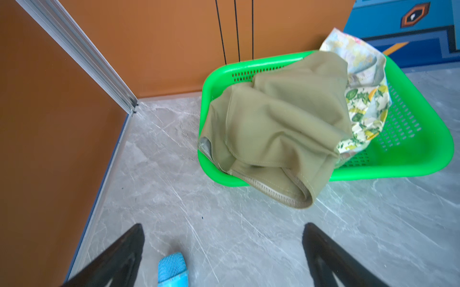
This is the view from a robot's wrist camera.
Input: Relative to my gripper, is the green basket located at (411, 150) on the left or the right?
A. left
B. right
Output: B
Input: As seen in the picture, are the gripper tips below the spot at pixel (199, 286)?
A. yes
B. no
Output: B
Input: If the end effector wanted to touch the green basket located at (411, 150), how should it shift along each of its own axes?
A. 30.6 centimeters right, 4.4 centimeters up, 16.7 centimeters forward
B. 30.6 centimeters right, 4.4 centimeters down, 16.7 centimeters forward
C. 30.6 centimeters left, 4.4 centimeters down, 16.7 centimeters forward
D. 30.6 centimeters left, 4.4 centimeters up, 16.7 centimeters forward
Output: B
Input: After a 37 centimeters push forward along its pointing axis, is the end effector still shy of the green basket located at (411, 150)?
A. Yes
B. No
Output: B
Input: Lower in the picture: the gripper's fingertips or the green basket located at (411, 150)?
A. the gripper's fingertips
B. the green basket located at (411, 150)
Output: A
